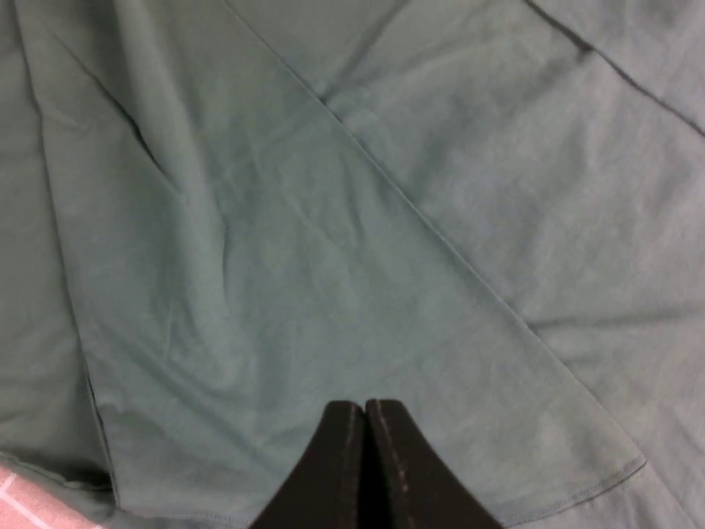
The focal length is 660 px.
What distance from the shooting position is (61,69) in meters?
0.369

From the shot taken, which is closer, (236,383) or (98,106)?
(236,383)

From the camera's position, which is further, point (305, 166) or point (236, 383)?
point (305, 166)

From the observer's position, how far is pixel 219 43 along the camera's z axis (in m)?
0.375

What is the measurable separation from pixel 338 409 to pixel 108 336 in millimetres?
246

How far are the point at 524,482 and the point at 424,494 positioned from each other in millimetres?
260

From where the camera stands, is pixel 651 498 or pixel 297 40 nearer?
pixel 651 498

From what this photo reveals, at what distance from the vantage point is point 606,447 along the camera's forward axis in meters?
0.325

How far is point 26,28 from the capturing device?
0.375 metres

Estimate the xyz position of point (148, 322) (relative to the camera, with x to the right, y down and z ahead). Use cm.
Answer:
(-10.0, 2.8, 32.7)

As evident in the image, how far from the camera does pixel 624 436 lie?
32.7 centimetres

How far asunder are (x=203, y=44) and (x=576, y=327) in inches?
9.96

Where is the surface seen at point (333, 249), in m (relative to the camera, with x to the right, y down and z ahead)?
(-0.010, -0.008, 0.348)

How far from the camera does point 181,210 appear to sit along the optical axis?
0.345m

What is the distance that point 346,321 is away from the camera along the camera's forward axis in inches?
13.29

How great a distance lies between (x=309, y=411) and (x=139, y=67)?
8.31 inches

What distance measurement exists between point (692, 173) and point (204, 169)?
0.865 feet

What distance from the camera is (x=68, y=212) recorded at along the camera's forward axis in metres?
0.345

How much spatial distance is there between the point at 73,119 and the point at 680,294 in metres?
0.334

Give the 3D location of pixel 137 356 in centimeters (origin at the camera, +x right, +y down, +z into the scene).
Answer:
(-10.4, 4.5, 32.2)

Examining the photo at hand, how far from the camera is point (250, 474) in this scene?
31.2cm
